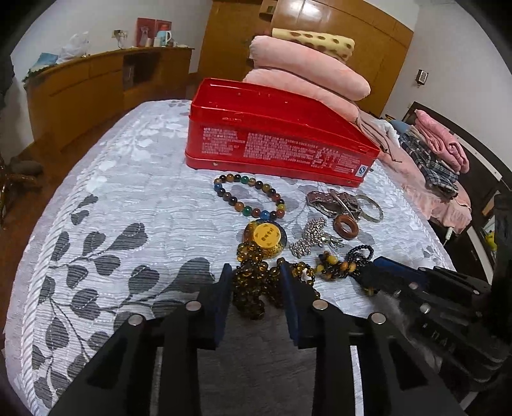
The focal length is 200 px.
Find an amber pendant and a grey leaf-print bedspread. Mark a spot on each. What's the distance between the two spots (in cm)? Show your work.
Amber pendant: pixel (265, 233), depth: about 14.2 cm
Grey leaf-print bedspread: pixel (136, 230), depth: about 13.2 cm
Difference in the image plane: about 9.9 cm
Depth difference = 14.2 - 13.2 = 1.0 cm
Total distance = sqrt(difference in the image plane^2 + depth difference^2) = sqrt(9.9^2 + 1.0^2) = 10.0 cm
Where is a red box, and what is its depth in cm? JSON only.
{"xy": [244, 127], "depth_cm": 17.4}
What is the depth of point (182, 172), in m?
0.191
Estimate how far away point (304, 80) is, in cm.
78.6
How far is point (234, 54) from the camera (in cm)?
267.4
